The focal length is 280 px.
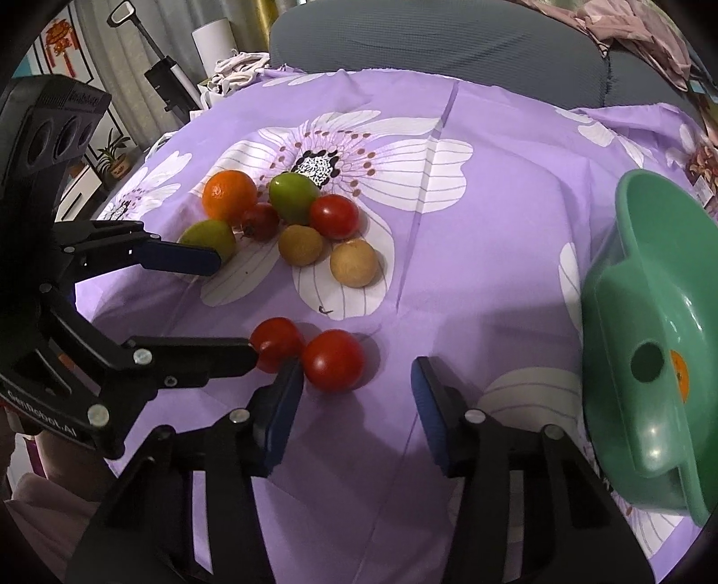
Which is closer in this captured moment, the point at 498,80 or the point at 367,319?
the point at 367,319

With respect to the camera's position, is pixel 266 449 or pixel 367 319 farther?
pixel 367 319

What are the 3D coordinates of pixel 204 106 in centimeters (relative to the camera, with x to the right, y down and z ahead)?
(-42.2, -50.7, 52.6)

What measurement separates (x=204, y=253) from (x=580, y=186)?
0.990 feet

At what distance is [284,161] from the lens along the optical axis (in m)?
0.211

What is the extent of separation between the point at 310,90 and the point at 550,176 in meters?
0.375

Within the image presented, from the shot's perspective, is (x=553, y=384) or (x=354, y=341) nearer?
(x=553, y=384)

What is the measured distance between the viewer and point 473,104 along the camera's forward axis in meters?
0.272

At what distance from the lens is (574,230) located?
0.154 meters

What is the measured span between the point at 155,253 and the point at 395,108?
0.922 feet

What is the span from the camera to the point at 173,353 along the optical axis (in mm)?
80

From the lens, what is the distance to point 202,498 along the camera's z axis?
0.079 metres

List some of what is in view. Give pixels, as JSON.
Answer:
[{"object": "green plastic bowl", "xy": [646, 315]}]

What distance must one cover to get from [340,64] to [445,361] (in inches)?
24.61

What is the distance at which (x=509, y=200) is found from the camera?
0.147 metres

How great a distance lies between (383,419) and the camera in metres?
0.110

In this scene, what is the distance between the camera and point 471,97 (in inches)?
11.32

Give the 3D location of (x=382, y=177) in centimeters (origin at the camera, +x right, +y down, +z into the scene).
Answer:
(1.5, -8.3, 18.3)
